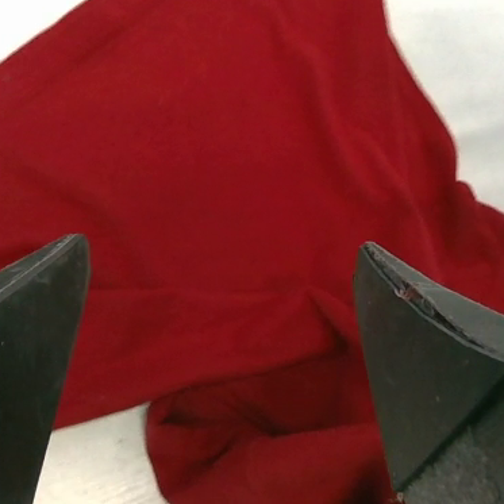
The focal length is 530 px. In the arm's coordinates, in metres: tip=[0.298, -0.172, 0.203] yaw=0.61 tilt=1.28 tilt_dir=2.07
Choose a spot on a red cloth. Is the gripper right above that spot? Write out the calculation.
Red cloth: at (222, 118)
Spot straight below the gripper: (124, 328)
Gap right in the image ~ 0.055 m
Gap up in the image ~ 0.149 m
Image right, in the arm's axes = (cos(yaw), sin(yaw)) = (cos(0.61), sin(0.61)) = (0.820, 0.573)
Image up, in the arm's axes = (-sin(yaw), cos(yaw)) = (-0.573, 0.820)
Move = gap right * image right + gap up * image up = 0.055 * (0.820, 0.573) + 0.149 * (-0.573, 0.820) = (-0.040, 0.154) m
Target = tip + move = (0.298, -0.172) + (-0.040, 0.154) = (0.258, -0.018) m
Distance to move = sqrt((-0.040)**2 + 0.154**2) = 0.159 m
Lined up (within 0.02 m)? 0.159 >= 0.02, so no
